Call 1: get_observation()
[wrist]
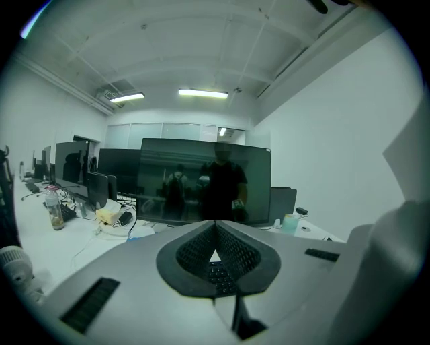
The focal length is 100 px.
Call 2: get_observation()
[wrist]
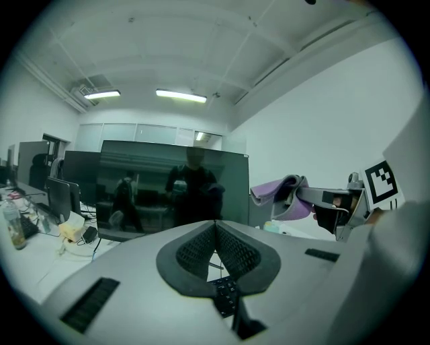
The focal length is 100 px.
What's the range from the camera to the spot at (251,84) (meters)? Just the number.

2.54

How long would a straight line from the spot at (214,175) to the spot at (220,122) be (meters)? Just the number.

3.52

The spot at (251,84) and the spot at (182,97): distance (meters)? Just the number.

2.18

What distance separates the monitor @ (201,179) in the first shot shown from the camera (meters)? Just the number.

0.42

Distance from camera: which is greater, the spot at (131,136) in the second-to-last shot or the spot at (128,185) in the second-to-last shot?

spot at (131,136) in the second-to-last shot

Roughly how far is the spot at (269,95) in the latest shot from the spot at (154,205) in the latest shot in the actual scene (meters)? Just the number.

3.08

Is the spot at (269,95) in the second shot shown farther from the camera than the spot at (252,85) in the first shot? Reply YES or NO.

NO

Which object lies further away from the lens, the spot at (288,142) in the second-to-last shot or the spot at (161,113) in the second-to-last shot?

spot at (161,113) in the second-to-last shot

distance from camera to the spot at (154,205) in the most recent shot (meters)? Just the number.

0.31

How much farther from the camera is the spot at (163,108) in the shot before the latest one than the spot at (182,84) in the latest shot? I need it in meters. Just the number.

0.46

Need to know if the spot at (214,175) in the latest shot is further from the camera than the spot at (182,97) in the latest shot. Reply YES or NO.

NO

